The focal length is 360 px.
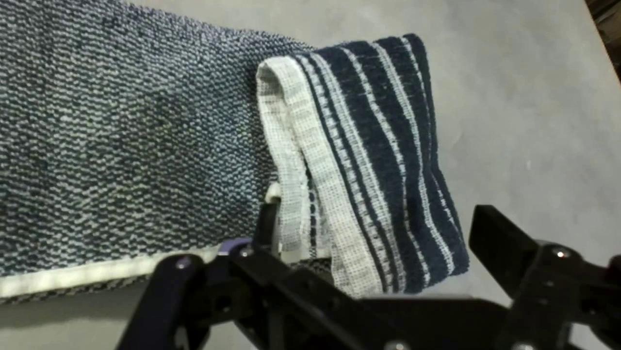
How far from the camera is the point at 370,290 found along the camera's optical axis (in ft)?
0.550

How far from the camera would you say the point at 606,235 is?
339mm

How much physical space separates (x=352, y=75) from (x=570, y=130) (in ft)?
1.018

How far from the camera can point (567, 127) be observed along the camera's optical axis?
1.213 feet

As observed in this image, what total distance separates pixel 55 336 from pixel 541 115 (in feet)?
1.364

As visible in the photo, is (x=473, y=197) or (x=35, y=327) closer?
(x=35, y=327)

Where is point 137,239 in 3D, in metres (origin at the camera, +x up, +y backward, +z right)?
(-0.026, -0.146, -0.071)

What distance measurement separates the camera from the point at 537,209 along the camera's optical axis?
0.307m

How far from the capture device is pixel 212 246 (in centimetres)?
15.8

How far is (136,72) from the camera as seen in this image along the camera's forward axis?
0.546 feet

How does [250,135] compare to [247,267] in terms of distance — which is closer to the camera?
[247,267]

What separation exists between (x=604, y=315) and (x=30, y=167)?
0.700 feet

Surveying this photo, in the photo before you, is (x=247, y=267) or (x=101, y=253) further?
(x=101, y=253)

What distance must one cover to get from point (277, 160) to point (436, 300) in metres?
0.103

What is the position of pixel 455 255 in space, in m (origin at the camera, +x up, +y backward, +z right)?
(-0.044, -0.200, 0.081)

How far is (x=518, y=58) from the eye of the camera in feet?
1.217

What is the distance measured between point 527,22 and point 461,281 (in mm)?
324

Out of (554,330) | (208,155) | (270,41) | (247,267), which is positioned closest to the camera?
(554,330)

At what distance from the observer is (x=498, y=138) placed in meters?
0.315

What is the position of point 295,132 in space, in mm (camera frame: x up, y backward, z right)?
(22, -176, -8)

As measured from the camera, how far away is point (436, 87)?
0.983 ft

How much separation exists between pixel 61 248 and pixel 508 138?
33.5 cm

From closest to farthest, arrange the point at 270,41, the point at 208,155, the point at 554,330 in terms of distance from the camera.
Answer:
1. the point at 554,330
2. the point at 208,155
3. the point at 270,41
